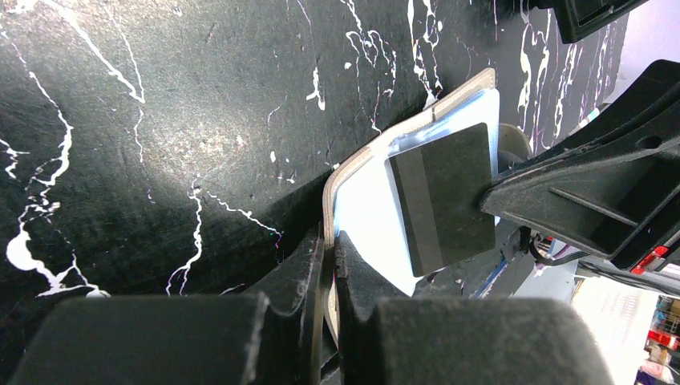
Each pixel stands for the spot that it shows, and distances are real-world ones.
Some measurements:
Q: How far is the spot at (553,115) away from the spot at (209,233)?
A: Roughly 37 centimetres
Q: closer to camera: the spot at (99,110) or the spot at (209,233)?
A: The spot at (99,110)
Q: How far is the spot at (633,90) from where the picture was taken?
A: Roughly 18 centimetres
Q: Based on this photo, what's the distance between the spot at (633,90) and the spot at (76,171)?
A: Roughly 25 centimetres
